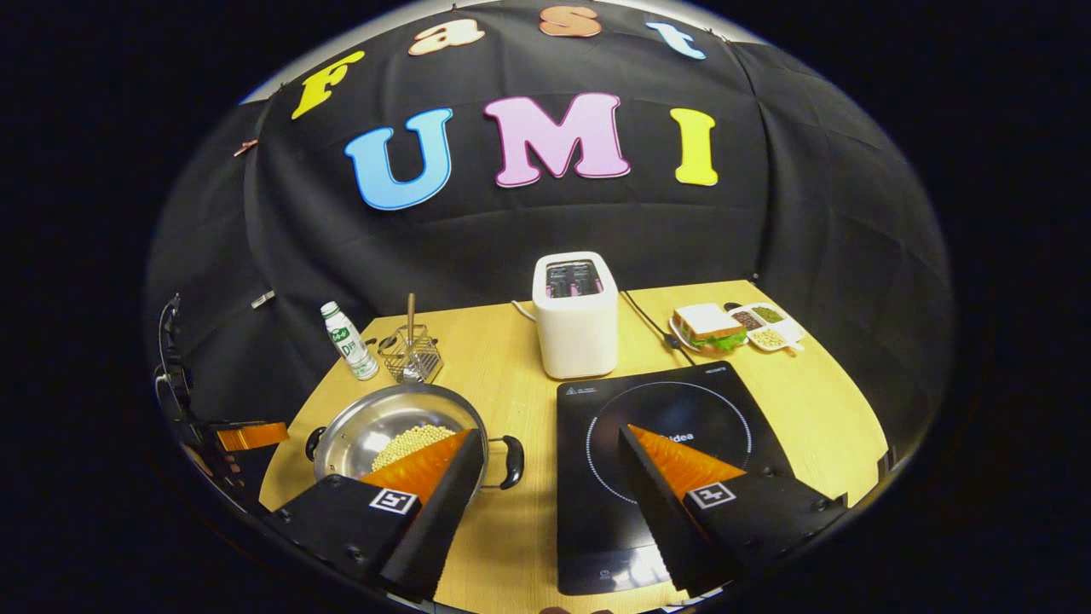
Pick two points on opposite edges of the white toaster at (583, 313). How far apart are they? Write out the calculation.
Real size ≈ 11.5 cm
Opposite edges: (536, 317), (617, 311)
Size in the image = √((617 - 536)² + (317 - 311)²) = 81 px
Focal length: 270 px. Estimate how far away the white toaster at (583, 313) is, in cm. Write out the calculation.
Depth = focal length × real size / size in the image = 270 × 11.5 / 81 = 38.3 cm
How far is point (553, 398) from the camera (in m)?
0.418
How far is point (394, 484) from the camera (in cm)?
7.5
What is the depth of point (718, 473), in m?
0.074
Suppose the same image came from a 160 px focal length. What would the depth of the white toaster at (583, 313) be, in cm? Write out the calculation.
Depth = focal length × real size / size in the image = 160 × 11.5 / 81 = 22.7 cm
